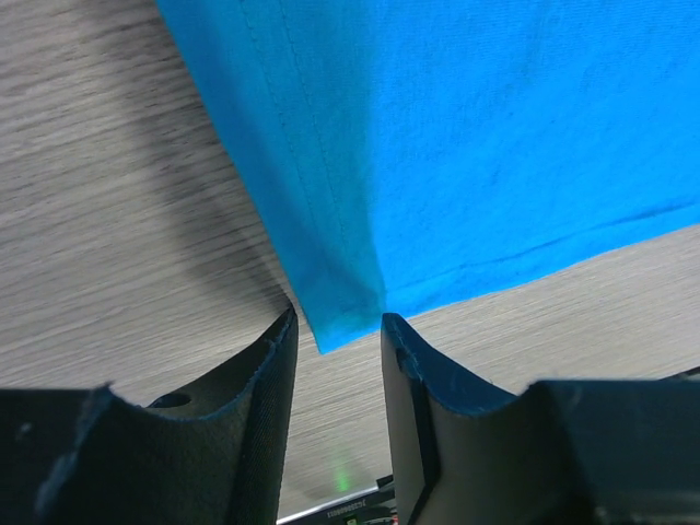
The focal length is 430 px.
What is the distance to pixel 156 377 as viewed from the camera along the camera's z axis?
0.155m

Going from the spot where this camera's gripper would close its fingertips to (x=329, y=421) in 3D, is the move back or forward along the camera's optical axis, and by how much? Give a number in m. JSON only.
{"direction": "forward", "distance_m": 0.076}

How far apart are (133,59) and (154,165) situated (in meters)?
0.023

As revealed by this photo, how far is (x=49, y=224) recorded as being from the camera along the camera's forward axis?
0.327 ft

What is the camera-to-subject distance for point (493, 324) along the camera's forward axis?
0.194 m

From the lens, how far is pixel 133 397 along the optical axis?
0.161 m

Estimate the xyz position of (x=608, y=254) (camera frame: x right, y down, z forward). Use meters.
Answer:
(0.107, -0.004, 0.177)

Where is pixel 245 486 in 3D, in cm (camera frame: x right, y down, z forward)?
(-1.7, 3.5, 6.7)

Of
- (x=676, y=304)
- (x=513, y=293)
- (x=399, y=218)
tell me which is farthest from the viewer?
(x=676, y=304)

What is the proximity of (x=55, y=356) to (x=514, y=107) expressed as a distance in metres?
0.152

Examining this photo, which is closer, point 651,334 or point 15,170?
point 15,170

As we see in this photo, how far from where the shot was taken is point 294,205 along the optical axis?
11.3 centimetres

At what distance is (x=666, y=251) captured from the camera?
0.189 m

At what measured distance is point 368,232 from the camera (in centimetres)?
12.7

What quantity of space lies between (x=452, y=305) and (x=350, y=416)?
3.67 inches

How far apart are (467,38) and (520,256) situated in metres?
0.086

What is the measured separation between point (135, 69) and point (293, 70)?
0.030 metres

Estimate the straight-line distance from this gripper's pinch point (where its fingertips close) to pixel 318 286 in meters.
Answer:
0.017

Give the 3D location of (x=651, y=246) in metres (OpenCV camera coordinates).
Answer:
(0.129, -0.008, 0.182)

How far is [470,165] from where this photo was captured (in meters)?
0.118

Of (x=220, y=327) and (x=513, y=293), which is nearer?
(x=220, y=327)

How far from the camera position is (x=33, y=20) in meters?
0.072

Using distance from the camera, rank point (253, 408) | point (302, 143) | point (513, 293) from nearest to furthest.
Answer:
point (253, 408), point (302, 143), point (513, 293)

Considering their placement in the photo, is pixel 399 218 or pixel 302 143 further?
pixel 399 218

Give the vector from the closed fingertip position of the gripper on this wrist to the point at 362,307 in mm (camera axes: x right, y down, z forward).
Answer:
(7, -3, 4)

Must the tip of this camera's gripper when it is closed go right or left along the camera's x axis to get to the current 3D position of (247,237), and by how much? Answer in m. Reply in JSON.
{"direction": "left", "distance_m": 0.025}

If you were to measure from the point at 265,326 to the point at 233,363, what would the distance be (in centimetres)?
5.5
